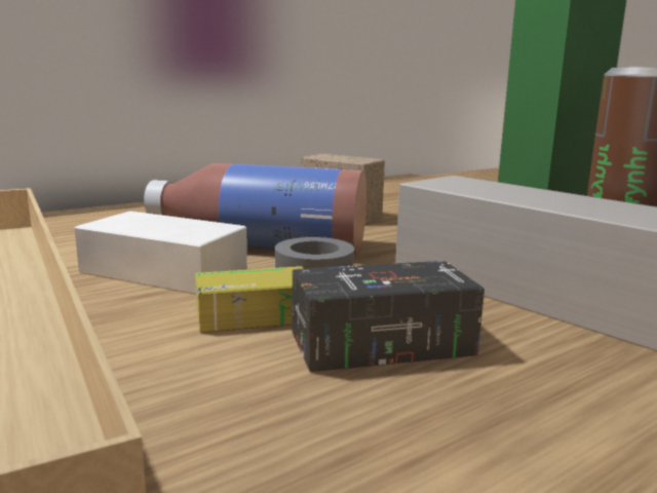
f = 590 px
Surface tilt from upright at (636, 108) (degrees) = 0
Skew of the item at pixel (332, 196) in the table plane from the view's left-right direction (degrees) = 12
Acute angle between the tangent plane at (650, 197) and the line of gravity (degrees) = 0
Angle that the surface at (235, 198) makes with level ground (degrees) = 69
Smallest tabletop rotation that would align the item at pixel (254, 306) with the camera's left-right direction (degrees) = 15
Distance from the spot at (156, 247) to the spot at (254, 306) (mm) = 89
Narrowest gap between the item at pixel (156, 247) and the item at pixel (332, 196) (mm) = 22
